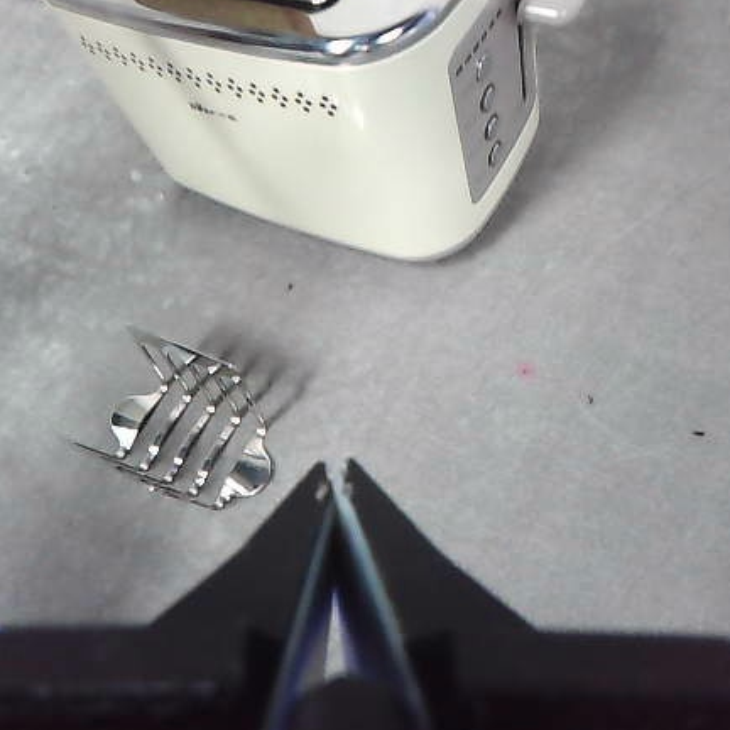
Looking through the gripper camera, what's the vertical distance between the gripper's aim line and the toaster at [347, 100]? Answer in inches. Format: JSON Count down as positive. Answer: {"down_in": -1.8}
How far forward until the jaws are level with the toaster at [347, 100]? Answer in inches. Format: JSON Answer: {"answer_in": 9.7}
